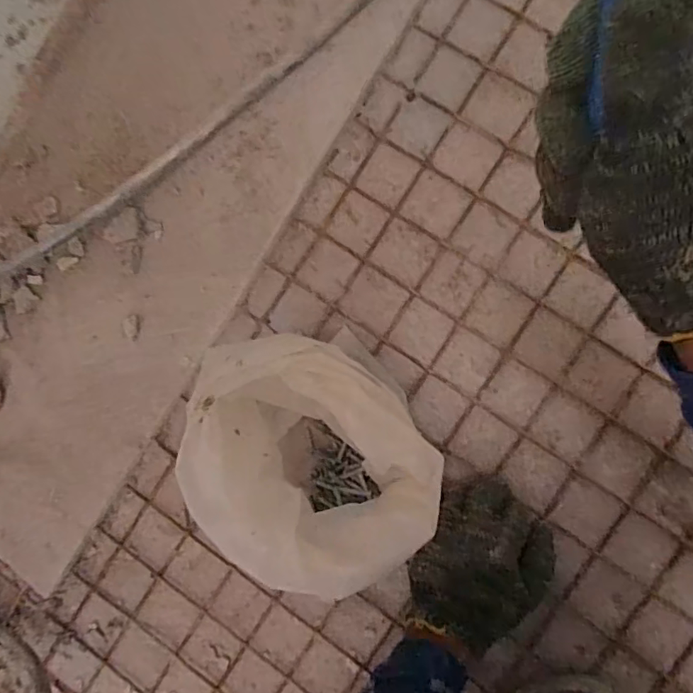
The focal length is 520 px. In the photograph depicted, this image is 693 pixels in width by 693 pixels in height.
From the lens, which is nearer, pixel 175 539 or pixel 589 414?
pixel 589 414

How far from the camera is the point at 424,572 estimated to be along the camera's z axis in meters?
0.469

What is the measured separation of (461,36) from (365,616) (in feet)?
1.884

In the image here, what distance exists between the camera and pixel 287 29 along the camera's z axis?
522 mm

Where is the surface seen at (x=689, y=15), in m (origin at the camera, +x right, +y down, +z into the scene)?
(0.106, -0.103, 0.162)

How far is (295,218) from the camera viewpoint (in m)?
0.527

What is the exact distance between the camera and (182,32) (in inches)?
21.38

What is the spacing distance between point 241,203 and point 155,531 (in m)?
0.351

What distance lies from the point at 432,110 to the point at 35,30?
1.296 ft

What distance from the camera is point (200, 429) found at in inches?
14.87

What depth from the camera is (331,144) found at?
52.5 centimetres

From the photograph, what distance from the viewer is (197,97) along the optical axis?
0.542 meters

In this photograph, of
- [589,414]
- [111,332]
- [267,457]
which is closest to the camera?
[267,457]

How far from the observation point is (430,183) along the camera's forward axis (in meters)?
0.510

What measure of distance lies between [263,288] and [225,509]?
0.244m

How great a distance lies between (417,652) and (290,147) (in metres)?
0.472

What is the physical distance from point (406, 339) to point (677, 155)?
336 millimetres

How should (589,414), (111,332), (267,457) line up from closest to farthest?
1. (267,457)
2. (589,414)
3. (111,332)

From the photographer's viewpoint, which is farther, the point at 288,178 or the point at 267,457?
the point at 288,178

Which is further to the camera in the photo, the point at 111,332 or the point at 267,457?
the point at 111,332

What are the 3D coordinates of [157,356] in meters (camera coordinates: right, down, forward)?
(-0.195, 0.010, 0.538)

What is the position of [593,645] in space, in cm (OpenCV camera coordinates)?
(22.8, 27.6, 48.1)

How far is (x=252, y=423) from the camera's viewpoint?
0.437 m
